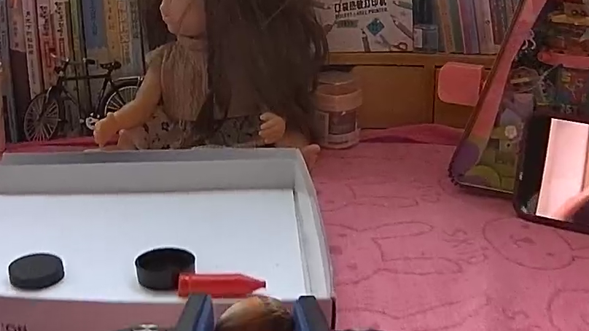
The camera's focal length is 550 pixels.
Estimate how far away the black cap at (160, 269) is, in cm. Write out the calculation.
Real size ≈ 3.2 cm
Endpoints: (136, 269), (194, 269)
Size in pixels = 194 - 136 = 58 px
Distance = focal length × real size / size in pixels = 550 × 3.2 / 58 = 30.3 cm
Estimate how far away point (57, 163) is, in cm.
43.3
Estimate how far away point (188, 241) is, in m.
0.347
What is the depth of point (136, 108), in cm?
51.6
